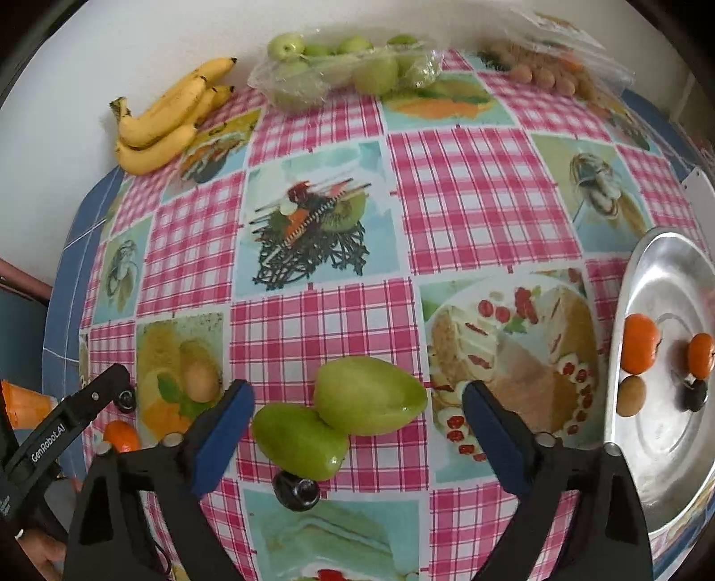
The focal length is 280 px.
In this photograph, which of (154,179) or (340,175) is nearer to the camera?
(340,175)

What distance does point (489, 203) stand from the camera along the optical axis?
0.158 metres

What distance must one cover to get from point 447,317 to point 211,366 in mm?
153

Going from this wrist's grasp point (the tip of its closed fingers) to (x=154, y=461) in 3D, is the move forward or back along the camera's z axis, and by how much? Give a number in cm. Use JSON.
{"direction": "back", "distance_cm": 7.4}

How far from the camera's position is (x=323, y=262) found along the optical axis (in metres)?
0.170

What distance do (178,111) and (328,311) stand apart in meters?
0.307

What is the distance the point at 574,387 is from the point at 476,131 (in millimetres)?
201

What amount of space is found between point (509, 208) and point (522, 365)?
10.2 centimetres

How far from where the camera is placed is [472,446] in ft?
0.412

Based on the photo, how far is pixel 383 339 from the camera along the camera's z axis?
15.1cm

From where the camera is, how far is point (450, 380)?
0.138 meters

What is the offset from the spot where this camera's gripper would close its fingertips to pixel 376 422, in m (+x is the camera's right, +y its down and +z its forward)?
(0.008, 0.014, -0.016)

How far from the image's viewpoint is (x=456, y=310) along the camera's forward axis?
14.6cm

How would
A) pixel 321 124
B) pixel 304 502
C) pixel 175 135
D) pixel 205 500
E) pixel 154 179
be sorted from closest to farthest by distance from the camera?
pixel 304 502
pixel 205 500
pixel 321 124
pixel 175 135
pixel 154 179

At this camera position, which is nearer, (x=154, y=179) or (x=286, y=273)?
(x=286, y=273)

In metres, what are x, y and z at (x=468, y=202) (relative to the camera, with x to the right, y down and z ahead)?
(0.074, -0.069, 0.161)

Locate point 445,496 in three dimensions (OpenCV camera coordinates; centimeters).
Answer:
(5.0, 10.6, 12.1)

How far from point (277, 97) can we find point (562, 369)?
307 mm

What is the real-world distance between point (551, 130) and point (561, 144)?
0.018 metres

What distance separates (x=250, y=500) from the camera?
0.139 meters

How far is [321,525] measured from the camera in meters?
0.127

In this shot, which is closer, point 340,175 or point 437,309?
point 437,309

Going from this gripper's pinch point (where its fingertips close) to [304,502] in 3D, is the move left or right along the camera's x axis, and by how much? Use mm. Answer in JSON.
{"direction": "left", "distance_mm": 29}

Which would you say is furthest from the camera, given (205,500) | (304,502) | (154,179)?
(154,179)

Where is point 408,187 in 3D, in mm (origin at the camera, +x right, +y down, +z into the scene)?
(35, -81, 172)

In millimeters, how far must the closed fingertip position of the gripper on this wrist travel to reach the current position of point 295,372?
46

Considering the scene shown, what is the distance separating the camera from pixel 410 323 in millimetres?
150
